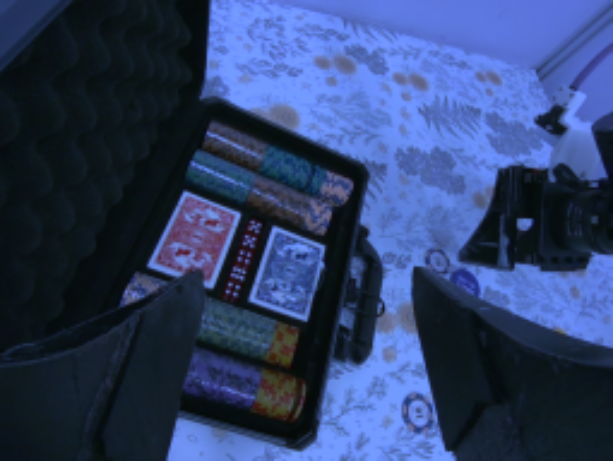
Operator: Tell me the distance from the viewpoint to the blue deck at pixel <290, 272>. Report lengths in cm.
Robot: 40.0 centimetres.
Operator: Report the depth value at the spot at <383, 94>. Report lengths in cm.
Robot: 61.5 centimetres.
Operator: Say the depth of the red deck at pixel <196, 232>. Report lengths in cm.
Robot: 38.1 centimetres.
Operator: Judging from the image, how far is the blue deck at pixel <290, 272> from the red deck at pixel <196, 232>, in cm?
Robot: 10.5 centimetres.
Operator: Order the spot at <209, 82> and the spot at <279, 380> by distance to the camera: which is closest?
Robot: The spot at <279, 380>.
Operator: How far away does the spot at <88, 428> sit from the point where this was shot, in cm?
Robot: 7.2 centimetres.
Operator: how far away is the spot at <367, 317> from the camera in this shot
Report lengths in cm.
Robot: 41.8 centimetres.
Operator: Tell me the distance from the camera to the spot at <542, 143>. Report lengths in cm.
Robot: 73.2 centimetres.
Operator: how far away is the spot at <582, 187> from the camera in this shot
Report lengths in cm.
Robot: 35.2 centimetres.
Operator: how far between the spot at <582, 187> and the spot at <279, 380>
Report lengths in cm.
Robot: 33.5 centimetres.
